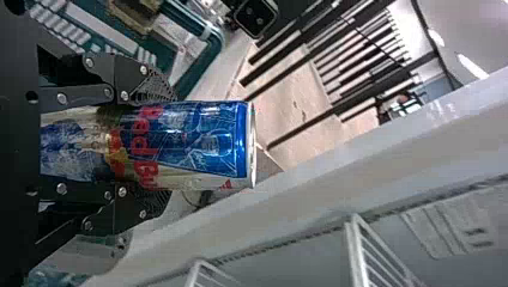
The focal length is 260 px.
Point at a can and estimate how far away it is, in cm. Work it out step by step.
Location: (174, 146)
Edge pixels: (148, 107), (148, 188)
Apparent size = 188 - 107 = 81 px
True size ~ 4.6 cm
Depth = focal length * true size / apparent size = 260 * 4.6 / 81 = 14.8 cm
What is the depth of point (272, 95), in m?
1.768
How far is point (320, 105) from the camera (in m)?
2.682
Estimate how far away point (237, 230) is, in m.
0.384
